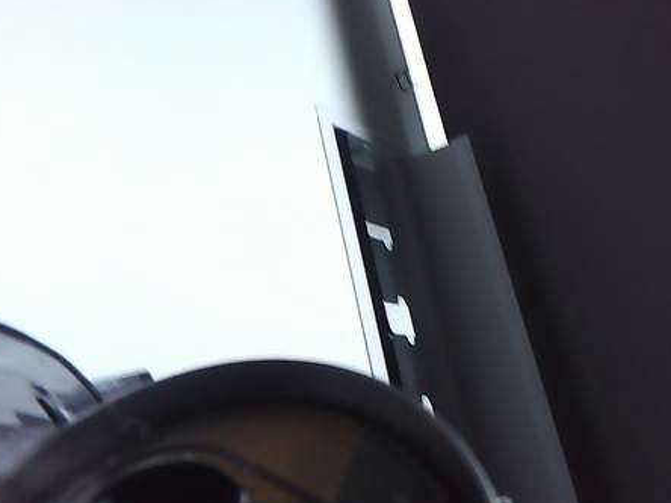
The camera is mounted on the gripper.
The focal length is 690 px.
Seen from the camera, the point at <185, 366> lies at a depth of 28.4cm.
The distance from the camera to the point at <286, 59> comes out to 44.3cm.
The camera sees the point at <525, 358> at a depth of 44.2cm.
